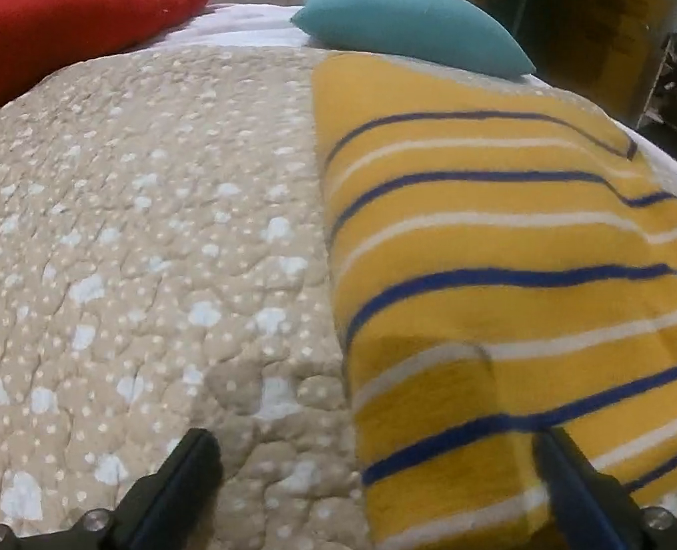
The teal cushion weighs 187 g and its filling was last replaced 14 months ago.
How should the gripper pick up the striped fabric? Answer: Pinch a fold gently and lift slowly.
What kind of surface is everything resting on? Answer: It all appears to be resting on a bed.
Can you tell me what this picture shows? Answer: A striped piece of yellow clothing or cloth lies on a quilted, spotted bedspread, with a red item and a teal cushion behind it and two gripper fingers in the foreground.
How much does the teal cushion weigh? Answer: The teal cushion weighs 187 g.
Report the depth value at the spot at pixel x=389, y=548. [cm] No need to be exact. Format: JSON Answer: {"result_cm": 8}
